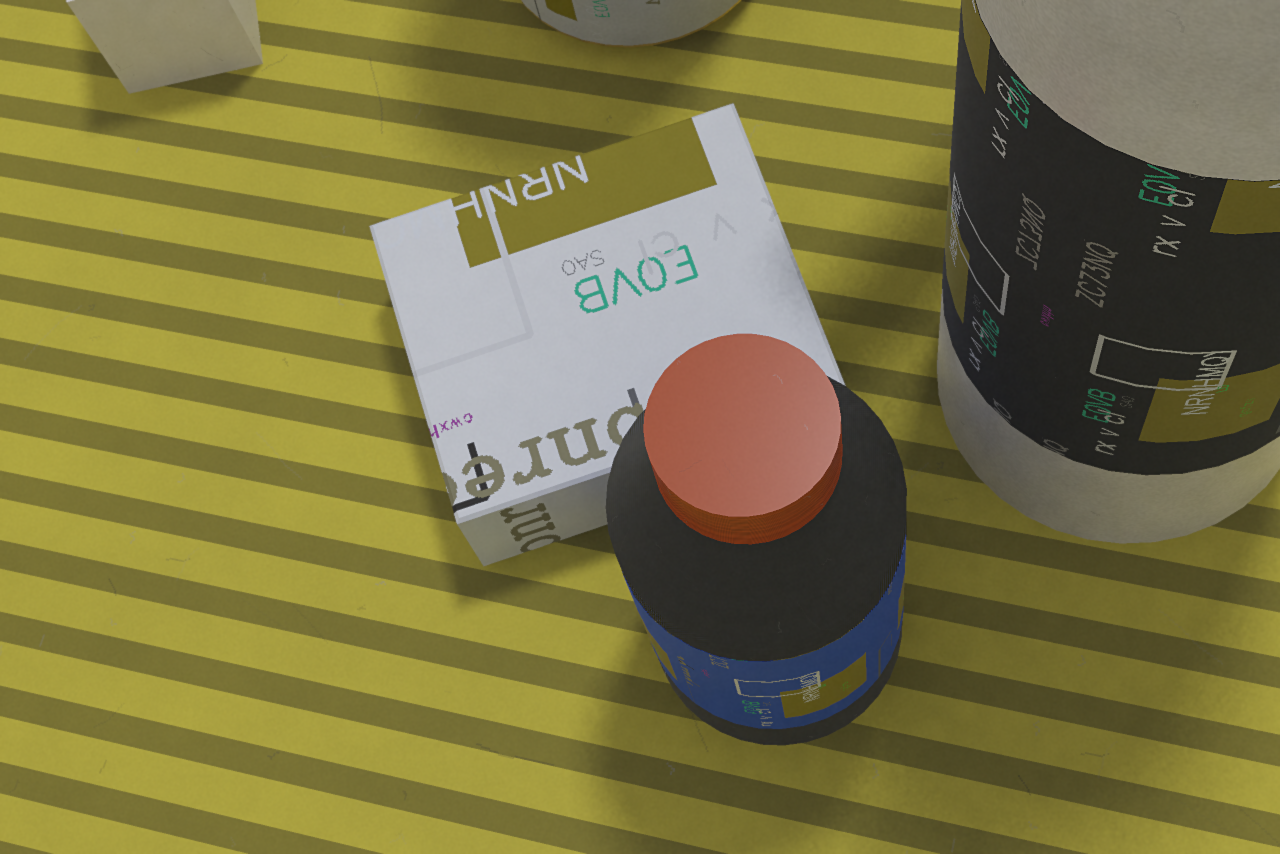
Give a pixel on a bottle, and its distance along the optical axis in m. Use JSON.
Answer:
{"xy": [763, 539], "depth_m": 0.293}

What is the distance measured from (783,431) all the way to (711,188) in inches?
4.72

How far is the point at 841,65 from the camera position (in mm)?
436

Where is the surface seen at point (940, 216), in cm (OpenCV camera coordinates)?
(6.6, -4.6, 41.9)

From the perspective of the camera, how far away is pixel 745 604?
30.4cm

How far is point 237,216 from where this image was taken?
440 millimetres

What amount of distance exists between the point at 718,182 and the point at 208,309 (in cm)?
12.2

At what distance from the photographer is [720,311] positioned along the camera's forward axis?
0.384 metres

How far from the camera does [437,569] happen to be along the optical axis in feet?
1.317

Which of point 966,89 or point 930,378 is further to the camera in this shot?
point 930,378

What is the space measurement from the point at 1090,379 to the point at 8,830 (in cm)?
23.7

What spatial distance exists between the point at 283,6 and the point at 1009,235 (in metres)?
0.230

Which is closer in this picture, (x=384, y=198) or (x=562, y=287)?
(x=562, y=287)

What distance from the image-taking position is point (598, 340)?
0.385 metres

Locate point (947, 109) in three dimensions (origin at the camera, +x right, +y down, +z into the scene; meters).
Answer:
(0.069, -0.072, 0.428)

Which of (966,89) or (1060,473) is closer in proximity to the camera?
(966,89)

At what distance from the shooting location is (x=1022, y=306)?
31.1 cm

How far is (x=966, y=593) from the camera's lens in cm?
38.6
